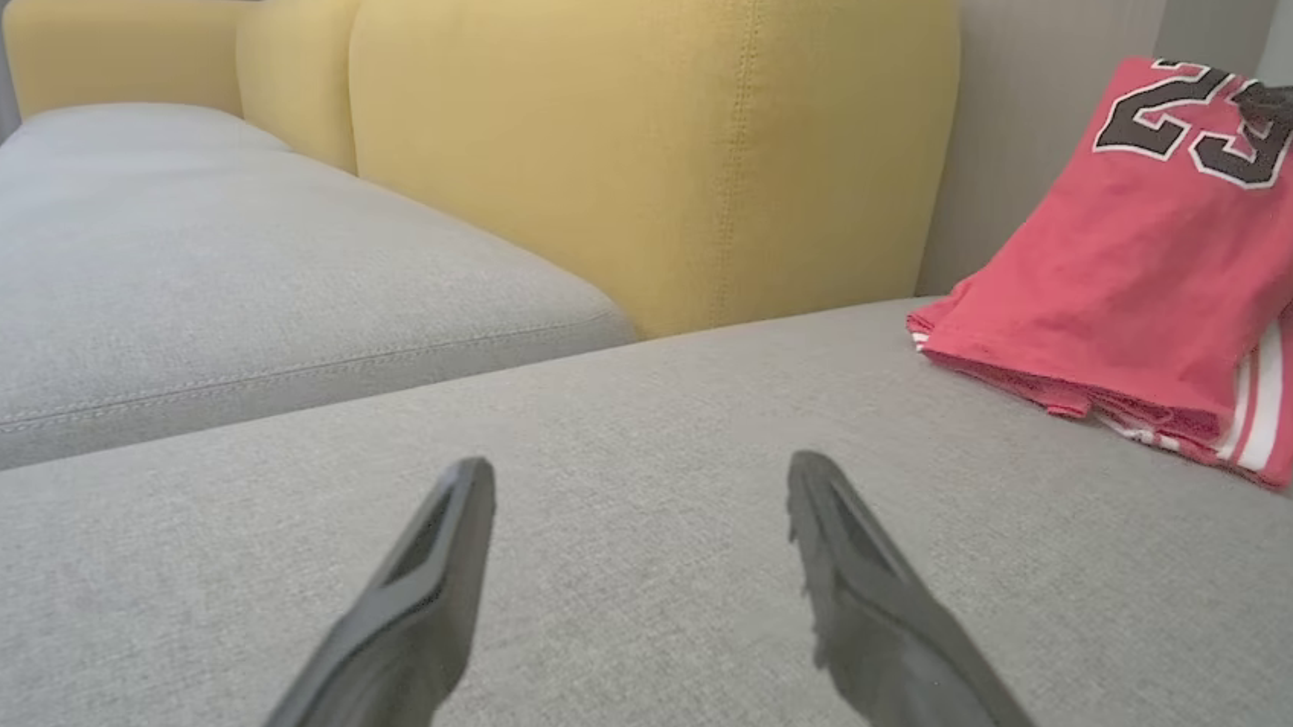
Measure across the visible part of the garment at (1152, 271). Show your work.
Actual size ≈ 17.5 cm
Edge pixels: (1093, 414), (1235, 77)
Size in pixels = √((1235 − 1093)² + (414 − 77)²) = 366 px
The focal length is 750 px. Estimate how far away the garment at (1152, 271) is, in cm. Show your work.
Distance from the camera = focal length × actual size ÷ size in pixels = 750 × 17.5 ÷ 366 = 35.9 cm
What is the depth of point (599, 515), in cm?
26.3
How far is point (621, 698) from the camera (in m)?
0.190
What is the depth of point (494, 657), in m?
0.200
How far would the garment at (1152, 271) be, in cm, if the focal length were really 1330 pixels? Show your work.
Distance from the camera = focal length × actual size ÷ size in pixels = 1330 × 17.5 ÷ 366 = 63.6 cm
